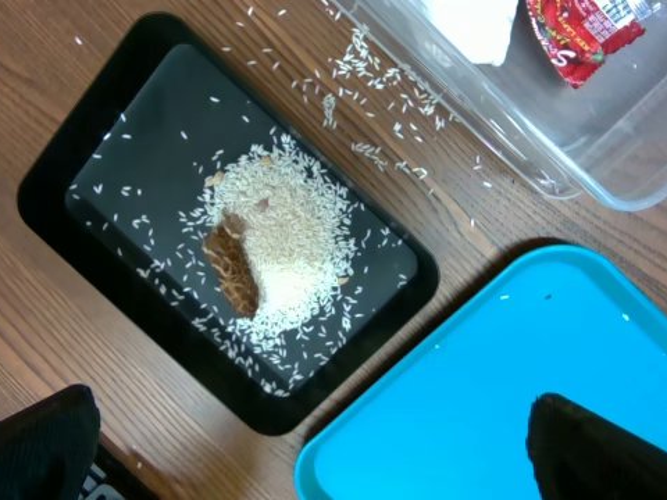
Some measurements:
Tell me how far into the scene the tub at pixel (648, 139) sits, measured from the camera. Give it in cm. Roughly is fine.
28
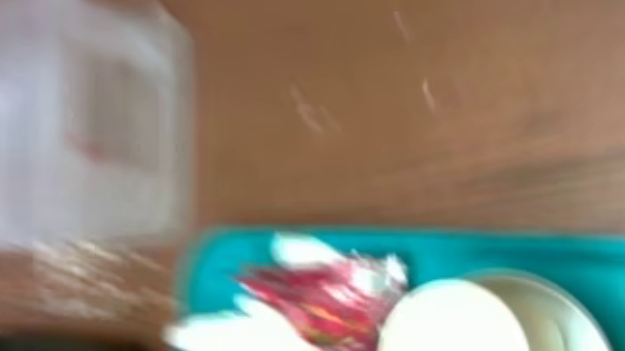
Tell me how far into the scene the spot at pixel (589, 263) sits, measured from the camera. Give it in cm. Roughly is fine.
31
